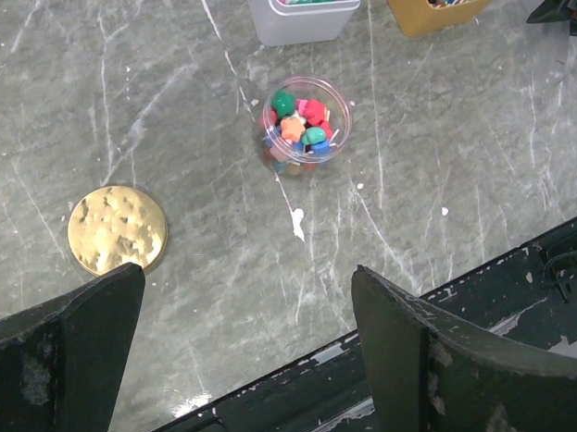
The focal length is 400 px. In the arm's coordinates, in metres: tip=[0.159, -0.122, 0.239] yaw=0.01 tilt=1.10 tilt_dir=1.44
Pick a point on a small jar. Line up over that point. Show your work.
Small jar: at (294, 157)
Going straight down, the gripper lands at: (189, 290)
Gap right in the image: about 0.085 m
Gap up in the image: about 0.120 m
Image right, in the arm's axes = (cos(yaw), sin(yaw)) = (cos(0.01), sin(0.01)) = (1.000, 0.010)
Image up, in the arm's axes = (-sin(yaw), cos(yaw)) = (-0.010, 1.000)
Move = gap right * image right + gap up * image up = 0.085 * (1.000, 0.010) + 0.120 * (-0.010, 1.000) = (0.084, 0.121) m
New position = tip + move = (0.159, -0.122) + (0.084, 0.121) = (0.243, -0.001) m
Distance to move = sqrt(0.084^2 + 0.121^2) = 0.147 m
Lined up before moving (within 0.02 m)? 0.147 >= 0.02, so no
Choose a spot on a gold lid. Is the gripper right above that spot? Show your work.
Gold lid: at (117, 230)
Going straight down, the gripper lands at: (189, 290)
Gap right in the image: about -0.066 m
Gap up in the image: about 0.050 m
Image right, in the arm's axes = (cos(yaw), sin(yaw)) = (cos(0.01), sin(0.01)) = (1.000, 0.010)
Image up, in the arm's axes = (-sin(yaw), cos(yaw)) = (-0.010, 1.000)
Move = gap right * image right + gap up * image up = -0.066 * (1.000, 0.010) + 0.050 * (-0.010, 1.000) = (-0.067, 0.049) m
New position = tip + move = (0.159, -0.122) + (-0.067, 0.049) = (0.092, -0.073) m
Distance to move = sqrt((-0.067)^2 + 0.049^2) = 0.083 m
Lined up (within 0.02 m)? 0.083 >= 0.02, so no
